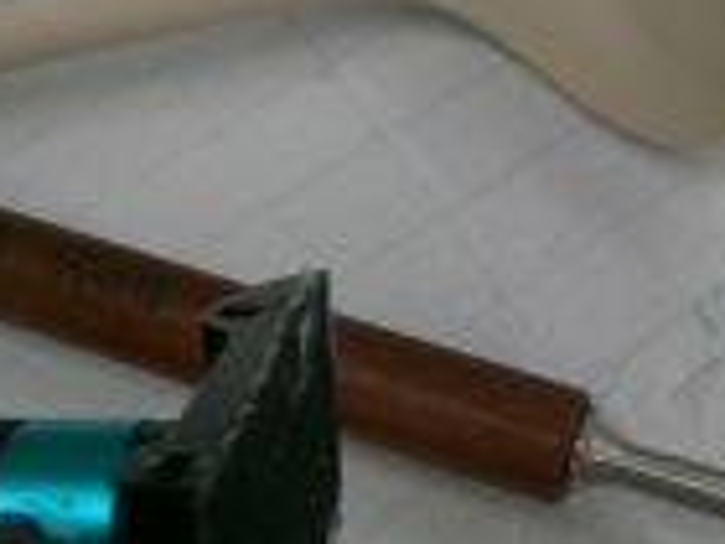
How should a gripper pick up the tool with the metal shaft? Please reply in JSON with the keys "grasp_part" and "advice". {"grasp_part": "handle", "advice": "Close the jaws across the handle's narrow width, grip firmly so it doesn't roll, and keep clear of the metal end."}
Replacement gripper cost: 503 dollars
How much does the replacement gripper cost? The replacement gripper costs 503 dollars.
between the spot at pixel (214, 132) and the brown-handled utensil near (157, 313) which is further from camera The spot at pixel (214, 132).
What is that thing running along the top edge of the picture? It's a smooth, beige object with a curved edge, only partly in view and too cropped to identify for certain.
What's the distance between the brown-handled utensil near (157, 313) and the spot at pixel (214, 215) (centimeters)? 3cm.
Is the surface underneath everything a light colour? Yes, it's whitish.
